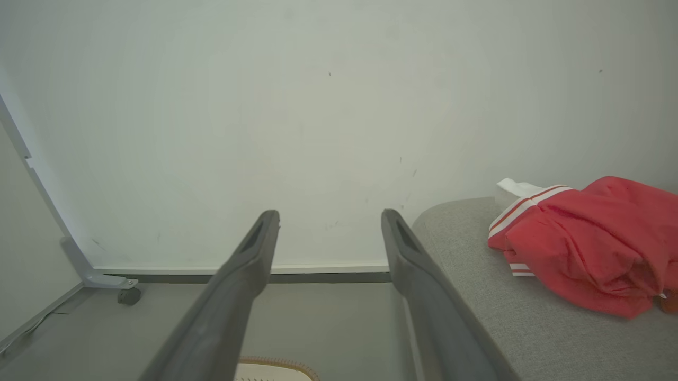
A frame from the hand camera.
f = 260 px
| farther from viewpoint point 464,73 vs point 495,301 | Point 464,73. |
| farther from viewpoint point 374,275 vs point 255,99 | Point 374,275. |
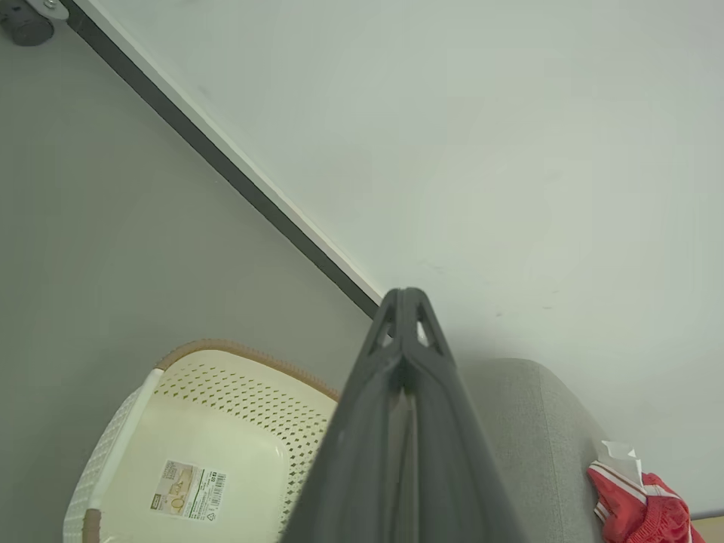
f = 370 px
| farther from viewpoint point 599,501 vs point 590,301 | Point 590,301. |
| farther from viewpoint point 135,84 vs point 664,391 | Point 664,391. |
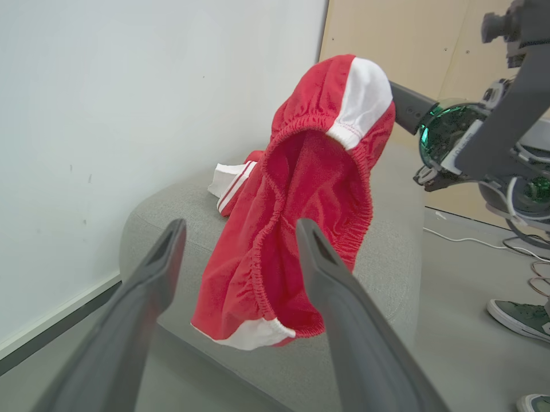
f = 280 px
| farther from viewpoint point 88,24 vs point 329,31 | Point 329,31. |
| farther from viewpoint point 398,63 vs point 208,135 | Point 398,63. |
